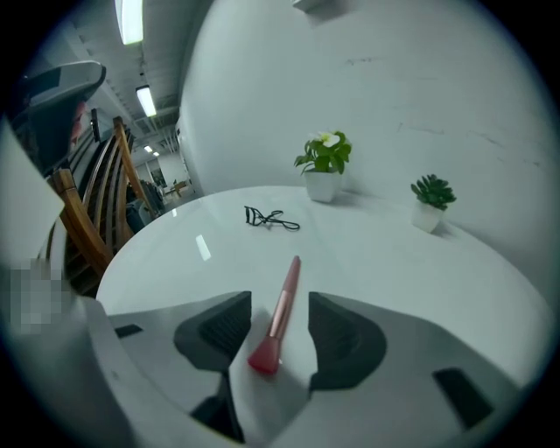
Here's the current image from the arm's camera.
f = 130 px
- Give a pixel on the table, and its distance along the optical axis in millimetres.
- (395,262), 133 mm
- Give the pixel coordinates of the brush.
- (278,319)
- Point to the eyelash curler, then give the depth in millimetres.
- (271,219), 257 mm
